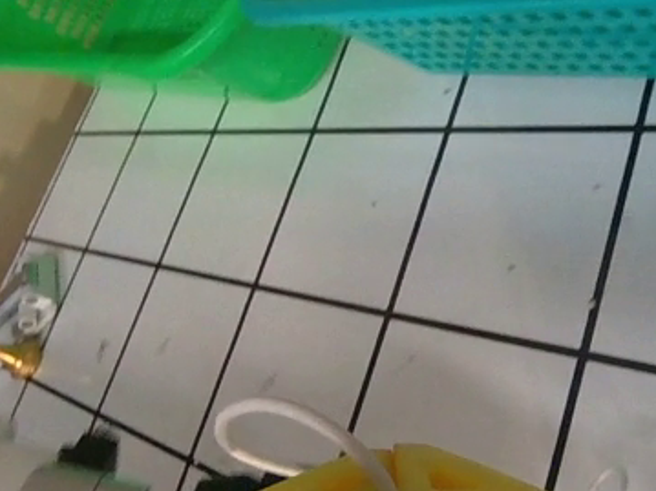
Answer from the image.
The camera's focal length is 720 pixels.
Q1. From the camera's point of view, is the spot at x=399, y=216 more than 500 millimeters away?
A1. No

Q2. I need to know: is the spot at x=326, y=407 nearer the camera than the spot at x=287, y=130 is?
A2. Yes

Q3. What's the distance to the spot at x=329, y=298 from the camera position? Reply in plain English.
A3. 376 millimeters.

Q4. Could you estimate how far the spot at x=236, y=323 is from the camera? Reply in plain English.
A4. About 414 millimeters.

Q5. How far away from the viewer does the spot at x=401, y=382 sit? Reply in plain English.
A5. Somewhere near 328 millimeters.

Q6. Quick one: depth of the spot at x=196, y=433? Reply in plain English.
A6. Around 402 millimeters.

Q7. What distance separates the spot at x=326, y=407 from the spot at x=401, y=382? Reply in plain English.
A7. About 43 millimeters.

